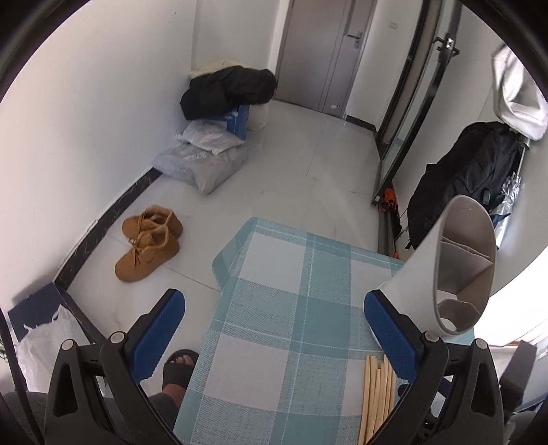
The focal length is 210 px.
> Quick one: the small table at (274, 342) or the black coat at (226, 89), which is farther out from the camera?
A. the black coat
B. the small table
A
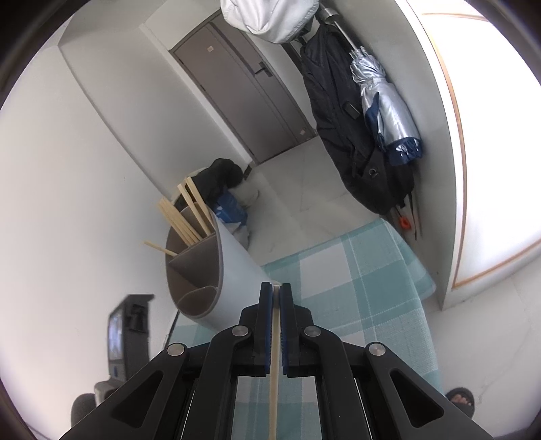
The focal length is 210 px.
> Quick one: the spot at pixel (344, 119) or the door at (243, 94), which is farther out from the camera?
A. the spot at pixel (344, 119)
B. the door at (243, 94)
B
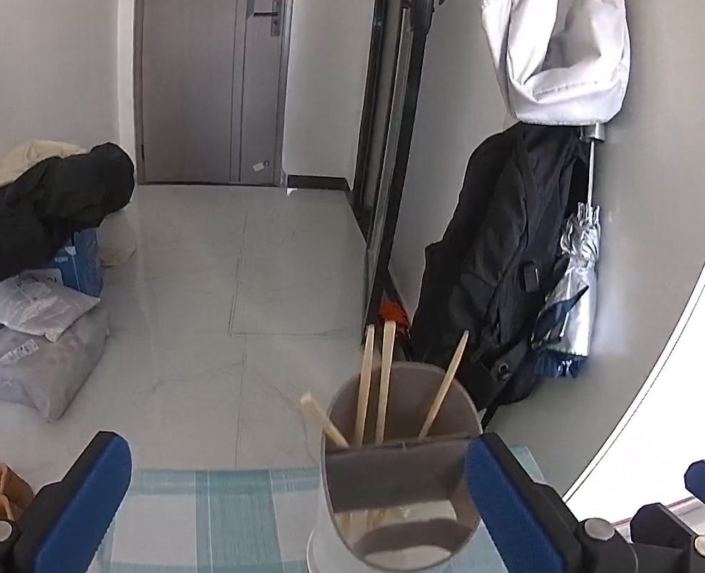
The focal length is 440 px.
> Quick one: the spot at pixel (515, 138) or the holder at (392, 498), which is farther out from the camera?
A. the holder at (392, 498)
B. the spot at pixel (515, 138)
B
